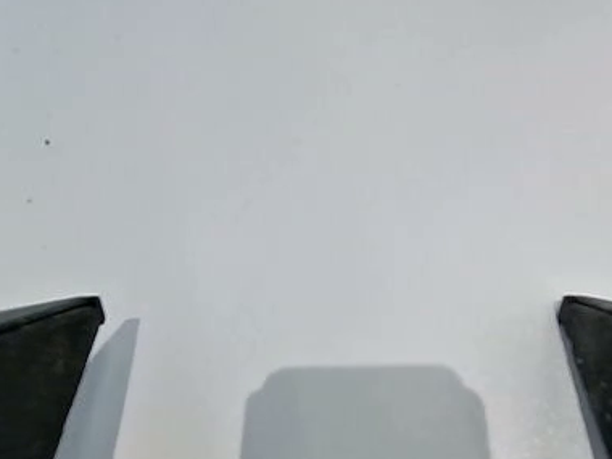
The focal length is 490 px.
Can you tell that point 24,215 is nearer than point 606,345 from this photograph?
No

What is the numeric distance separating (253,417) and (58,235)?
3.04 inches

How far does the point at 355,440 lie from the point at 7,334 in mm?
63

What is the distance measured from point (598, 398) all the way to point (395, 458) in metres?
0.04

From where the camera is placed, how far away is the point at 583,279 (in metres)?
0.10

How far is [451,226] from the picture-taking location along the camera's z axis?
11.4 centimetres

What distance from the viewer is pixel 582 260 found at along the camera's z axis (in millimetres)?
104

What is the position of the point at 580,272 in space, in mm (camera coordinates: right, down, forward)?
(59, 9, 102)

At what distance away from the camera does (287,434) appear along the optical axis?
96mm

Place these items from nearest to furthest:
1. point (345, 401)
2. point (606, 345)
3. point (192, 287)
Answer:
point (606, 345)
point (345, 401)
point (192, 287)

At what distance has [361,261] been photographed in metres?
0.11

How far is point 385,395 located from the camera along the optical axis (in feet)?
0.32

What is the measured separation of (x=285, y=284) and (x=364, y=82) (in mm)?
67

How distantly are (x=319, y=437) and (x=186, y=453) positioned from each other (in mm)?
28

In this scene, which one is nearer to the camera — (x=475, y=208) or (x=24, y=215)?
(x=475, y=208)

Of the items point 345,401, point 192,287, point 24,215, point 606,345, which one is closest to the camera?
point 606,345

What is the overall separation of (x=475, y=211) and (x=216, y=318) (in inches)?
2.61

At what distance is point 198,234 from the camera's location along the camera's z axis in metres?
0.13

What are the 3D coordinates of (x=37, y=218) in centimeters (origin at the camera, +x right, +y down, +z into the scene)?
(-7.5, -0.3, 14.2)

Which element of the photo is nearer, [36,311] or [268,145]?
[36,311]

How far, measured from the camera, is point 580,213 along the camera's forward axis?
110mm

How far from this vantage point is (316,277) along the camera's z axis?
0.11 m

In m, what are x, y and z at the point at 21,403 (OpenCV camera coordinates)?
(-0.044, 0.027, 0.076)
